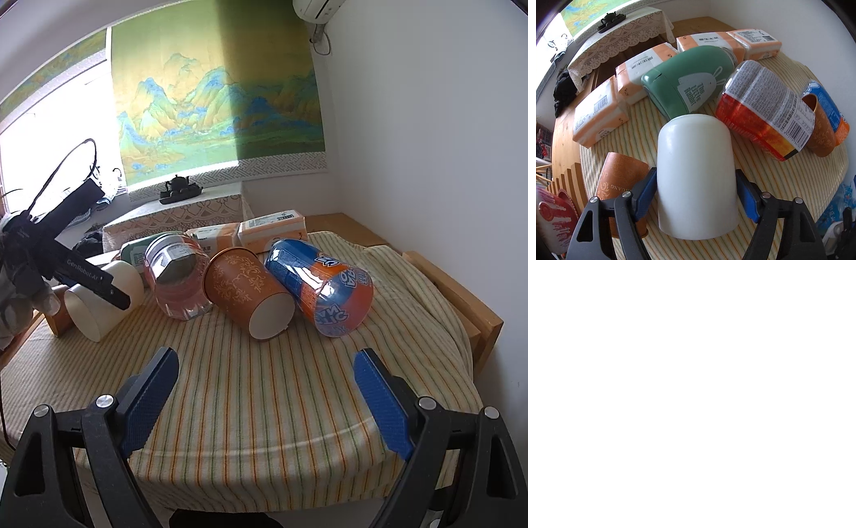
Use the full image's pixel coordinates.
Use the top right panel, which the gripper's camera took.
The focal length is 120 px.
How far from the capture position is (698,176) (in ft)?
0.26

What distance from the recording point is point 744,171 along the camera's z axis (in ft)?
0.48

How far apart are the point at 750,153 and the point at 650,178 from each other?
5.01 inches

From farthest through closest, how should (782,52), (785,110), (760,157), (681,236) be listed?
(782,52)
(760,157)
(785,110)
(681,236)

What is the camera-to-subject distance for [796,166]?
0.465ft

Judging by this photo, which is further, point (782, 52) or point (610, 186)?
point (782, 52)

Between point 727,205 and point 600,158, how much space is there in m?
0.20

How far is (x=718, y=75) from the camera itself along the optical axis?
0.12 meters

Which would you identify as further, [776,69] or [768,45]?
[776,69]

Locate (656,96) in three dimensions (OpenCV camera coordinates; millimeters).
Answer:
(-38, -38, 110)

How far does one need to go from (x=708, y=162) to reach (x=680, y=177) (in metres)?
0.02

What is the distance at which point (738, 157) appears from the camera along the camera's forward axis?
0.500ft

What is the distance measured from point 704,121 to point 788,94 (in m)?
0.09

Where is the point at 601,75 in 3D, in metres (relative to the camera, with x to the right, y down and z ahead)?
(-0.836, -0.541, 0.742)

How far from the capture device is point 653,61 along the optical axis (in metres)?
0.16

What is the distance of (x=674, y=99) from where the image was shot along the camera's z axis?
0.362ft

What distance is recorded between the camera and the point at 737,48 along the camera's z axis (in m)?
0.17
